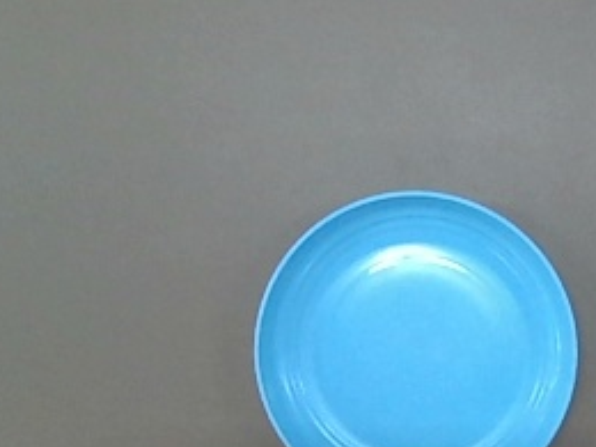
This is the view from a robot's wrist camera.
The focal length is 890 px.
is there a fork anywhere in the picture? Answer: no, there's no fork in view.
Checking: how far is the blue plate at column 416, row 354 from pixel column 303, row 246? Tell me briefly. Answer: 9.6 cm or so.
Where along the depth axis is pixel column 134, row 358, counting from the camera? Tell me briefly. Answer: Depth: 59.5 cm.
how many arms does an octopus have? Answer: an octopus has eight arms.
What's the depth of the blue plate at column 416, row 354 in this frame? Tell me briefly. Answer: Roughly 55.2 cm.
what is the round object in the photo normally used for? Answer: it's normally used for serving or holding food.
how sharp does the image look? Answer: a bit soft and low-res
For this image, determine the depth of pixel column 276, row 37. Tell me briefly. Answer: Somewhere near 58.0 cm.
